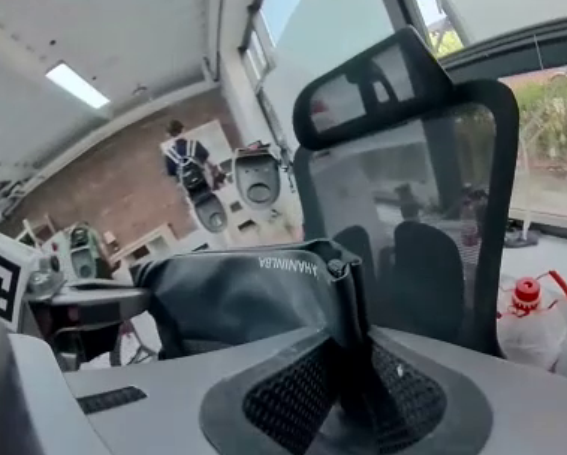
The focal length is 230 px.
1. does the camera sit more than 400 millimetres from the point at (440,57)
yes
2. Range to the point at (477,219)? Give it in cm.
25.7
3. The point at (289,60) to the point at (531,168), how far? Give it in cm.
205.7
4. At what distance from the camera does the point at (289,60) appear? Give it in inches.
70.9
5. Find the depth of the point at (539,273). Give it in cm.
40.4
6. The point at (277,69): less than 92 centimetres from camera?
no
